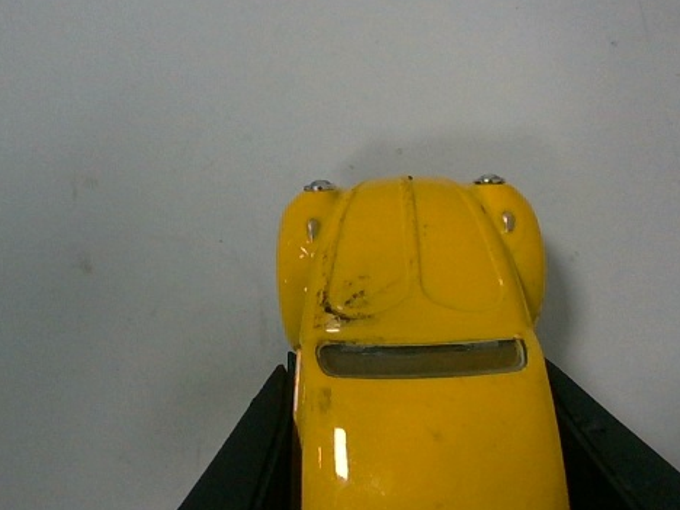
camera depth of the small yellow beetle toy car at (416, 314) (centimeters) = 8.6
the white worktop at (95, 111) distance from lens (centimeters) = 14.4
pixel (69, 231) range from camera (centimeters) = 13.3
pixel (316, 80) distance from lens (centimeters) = 14.7
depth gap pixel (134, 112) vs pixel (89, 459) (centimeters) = 2.8
